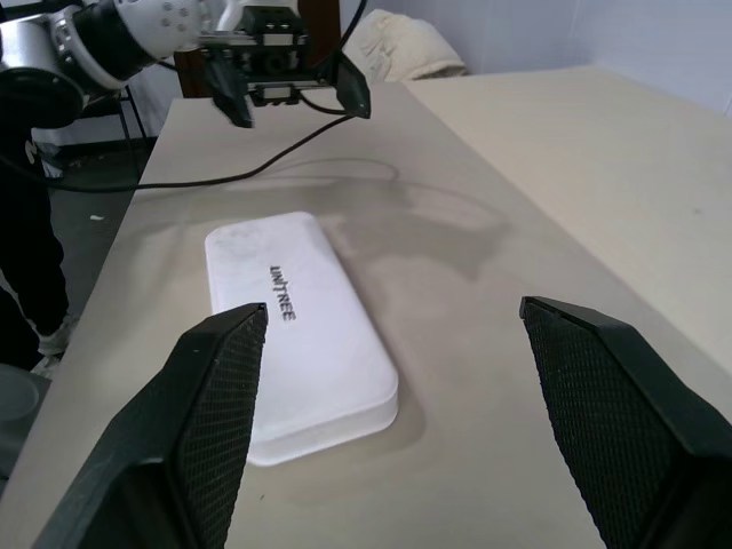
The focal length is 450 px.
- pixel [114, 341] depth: 294 mm.
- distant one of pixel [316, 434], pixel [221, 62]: Pixel [221, 62].
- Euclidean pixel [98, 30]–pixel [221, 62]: 108 mm.
